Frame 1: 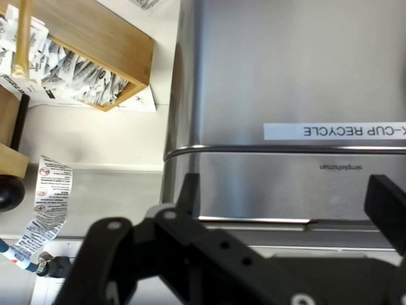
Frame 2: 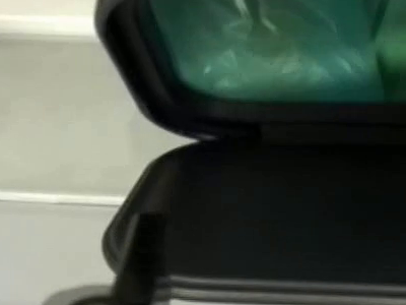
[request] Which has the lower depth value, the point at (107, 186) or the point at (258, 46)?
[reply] point at (258, 46)
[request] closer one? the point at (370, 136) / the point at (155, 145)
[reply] point at (370, 136)
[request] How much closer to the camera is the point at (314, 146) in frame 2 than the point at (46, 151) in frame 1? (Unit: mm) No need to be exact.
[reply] 189
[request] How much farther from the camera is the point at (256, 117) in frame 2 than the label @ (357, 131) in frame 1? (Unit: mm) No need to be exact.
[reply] 78
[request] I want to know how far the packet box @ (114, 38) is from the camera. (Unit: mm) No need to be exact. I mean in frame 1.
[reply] 312
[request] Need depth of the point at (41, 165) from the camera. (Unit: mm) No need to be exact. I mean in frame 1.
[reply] 401
